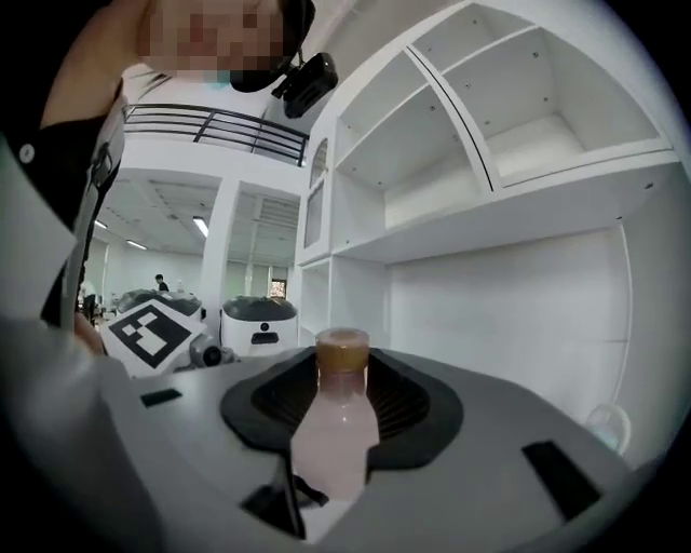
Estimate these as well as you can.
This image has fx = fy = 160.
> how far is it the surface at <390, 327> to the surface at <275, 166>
90.2in
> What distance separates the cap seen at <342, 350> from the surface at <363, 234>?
20.2in
